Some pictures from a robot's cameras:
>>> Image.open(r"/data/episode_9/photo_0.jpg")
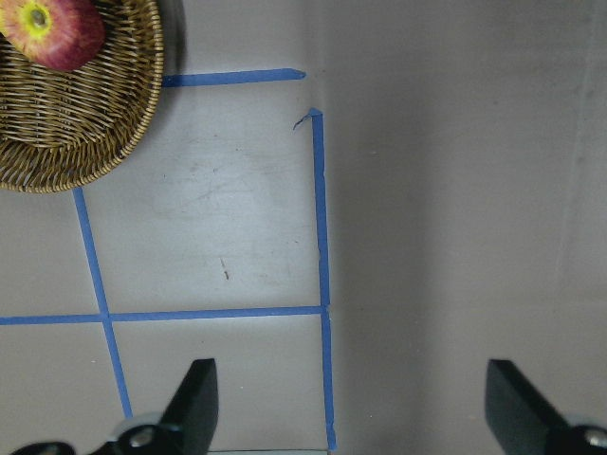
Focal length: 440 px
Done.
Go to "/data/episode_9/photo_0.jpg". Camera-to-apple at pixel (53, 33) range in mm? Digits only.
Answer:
322
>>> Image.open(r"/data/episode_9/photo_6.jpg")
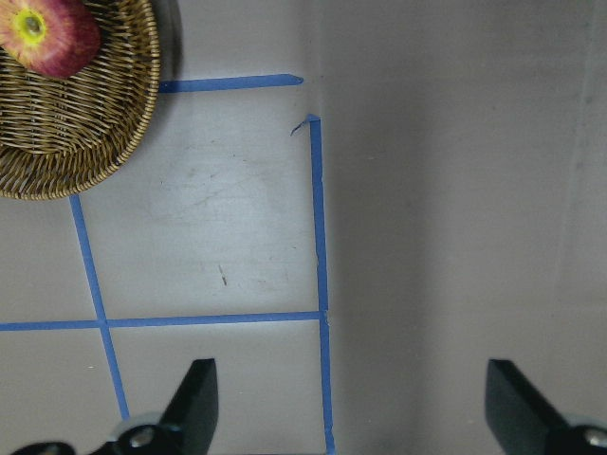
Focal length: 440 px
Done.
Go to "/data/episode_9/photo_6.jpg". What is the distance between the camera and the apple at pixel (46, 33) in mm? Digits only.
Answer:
317
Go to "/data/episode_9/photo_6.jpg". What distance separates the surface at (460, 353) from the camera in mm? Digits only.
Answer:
486
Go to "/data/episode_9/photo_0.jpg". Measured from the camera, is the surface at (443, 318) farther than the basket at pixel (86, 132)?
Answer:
Yep
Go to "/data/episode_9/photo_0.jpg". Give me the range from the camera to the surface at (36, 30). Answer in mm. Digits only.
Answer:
321
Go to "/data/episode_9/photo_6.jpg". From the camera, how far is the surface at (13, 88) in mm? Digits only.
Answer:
388
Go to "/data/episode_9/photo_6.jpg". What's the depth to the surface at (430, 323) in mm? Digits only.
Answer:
474
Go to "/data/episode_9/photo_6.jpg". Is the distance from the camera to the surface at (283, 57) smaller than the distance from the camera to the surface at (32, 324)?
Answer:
Yep
